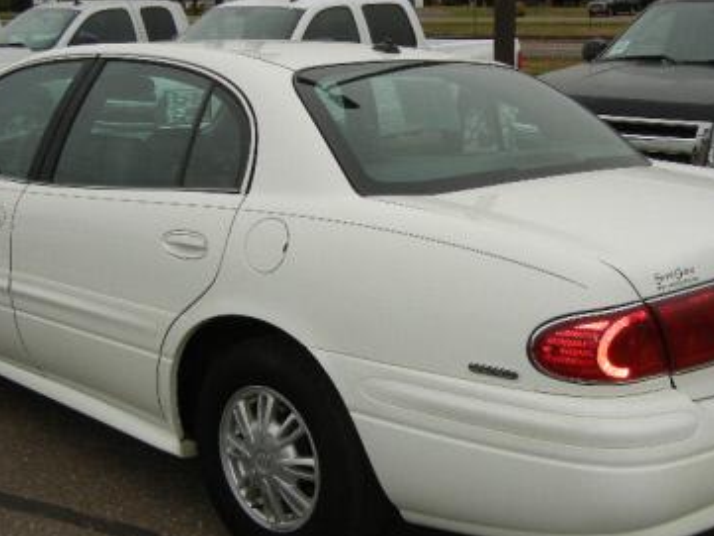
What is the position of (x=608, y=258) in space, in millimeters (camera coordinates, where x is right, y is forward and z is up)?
(612, 2775, 24)

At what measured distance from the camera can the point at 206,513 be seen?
390 centimetres

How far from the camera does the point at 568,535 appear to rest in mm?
2793

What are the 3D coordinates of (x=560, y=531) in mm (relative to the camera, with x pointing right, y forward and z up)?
(503, 2794, -649)

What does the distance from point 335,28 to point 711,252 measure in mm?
8782

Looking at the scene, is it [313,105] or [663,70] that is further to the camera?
[663,70]

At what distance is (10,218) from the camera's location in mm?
4205

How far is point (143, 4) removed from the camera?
1460cm

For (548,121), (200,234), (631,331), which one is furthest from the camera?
(548,121)

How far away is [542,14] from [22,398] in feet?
227

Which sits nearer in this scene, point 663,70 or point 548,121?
point 548,121

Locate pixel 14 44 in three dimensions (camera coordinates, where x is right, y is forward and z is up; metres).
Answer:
(-4.40, 14.74, 2.87)

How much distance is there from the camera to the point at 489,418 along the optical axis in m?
2.79

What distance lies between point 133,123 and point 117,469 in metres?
1.30

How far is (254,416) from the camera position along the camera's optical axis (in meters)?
3.43

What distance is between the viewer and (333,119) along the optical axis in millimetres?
3481

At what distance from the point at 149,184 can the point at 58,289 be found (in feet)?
1.79

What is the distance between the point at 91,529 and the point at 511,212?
5.85 feet

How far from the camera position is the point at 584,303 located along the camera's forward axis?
106 inches

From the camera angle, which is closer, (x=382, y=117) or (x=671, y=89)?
(x=382, y=117)

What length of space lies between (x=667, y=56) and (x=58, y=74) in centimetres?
517

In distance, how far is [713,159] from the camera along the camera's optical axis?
672cm

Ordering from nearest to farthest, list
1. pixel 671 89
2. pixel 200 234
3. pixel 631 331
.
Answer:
pixel 631 331
pixel 200 234
pixel 671 89
